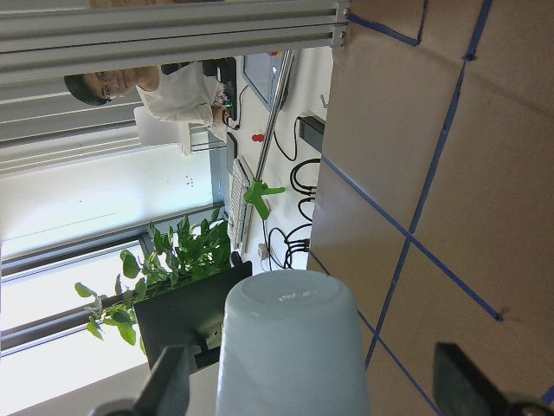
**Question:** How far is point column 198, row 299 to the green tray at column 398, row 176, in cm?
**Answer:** Not in the image

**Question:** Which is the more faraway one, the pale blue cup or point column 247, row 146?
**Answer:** point column 247, row 146

